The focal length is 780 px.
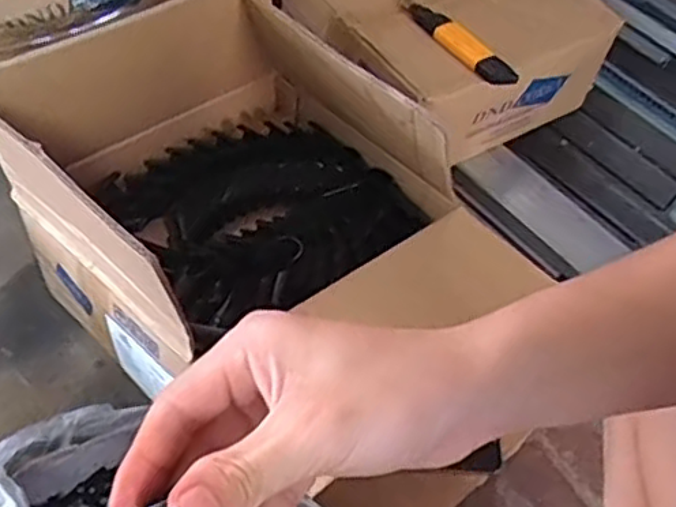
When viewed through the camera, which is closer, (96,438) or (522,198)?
(96,438)

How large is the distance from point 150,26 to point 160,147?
0.127 m

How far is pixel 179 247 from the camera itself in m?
0.746

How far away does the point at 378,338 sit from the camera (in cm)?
29.8

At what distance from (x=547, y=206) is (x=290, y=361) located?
27.70 inches

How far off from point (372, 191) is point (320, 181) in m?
0.055

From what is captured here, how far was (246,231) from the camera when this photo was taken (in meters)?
0.767

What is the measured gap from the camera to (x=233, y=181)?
81.9 cm

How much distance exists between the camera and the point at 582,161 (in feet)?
3.347

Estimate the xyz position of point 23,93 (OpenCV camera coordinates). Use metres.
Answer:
(-0.355, -0.182, 0.885)

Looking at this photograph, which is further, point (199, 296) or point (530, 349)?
point (199, 296)

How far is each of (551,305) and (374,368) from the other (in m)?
0.079

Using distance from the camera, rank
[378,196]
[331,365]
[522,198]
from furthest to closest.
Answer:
[522,198]
[378,196]
[331,365]

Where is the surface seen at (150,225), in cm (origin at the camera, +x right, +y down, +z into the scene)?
(-18.2, -2.8, 76.1)

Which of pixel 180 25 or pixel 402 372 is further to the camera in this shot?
pixel 180 25

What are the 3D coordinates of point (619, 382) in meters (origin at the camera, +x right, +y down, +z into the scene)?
(0.119, 0.054, 0.326)

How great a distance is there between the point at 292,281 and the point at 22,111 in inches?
15.61

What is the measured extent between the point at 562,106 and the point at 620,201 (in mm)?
150

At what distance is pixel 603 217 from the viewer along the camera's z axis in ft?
3.126

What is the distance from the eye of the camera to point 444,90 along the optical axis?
84.7 centimetres

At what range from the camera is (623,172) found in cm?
100.5

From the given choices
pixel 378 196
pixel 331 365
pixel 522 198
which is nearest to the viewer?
pixel 331 365

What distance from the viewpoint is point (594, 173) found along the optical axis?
1006 millimetres
